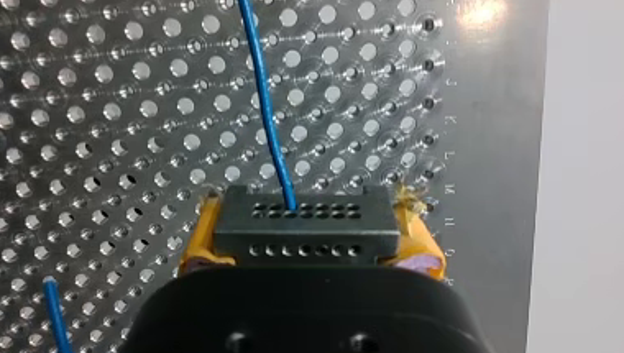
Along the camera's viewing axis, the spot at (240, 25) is 10.0 in out.
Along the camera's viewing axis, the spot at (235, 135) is 10.7 in out.
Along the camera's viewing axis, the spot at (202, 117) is 10.6 in out.
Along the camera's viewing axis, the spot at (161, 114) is 10.6 in out.
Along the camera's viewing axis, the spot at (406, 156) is 10.9 in out.
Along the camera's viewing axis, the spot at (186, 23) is 10.0 in out.
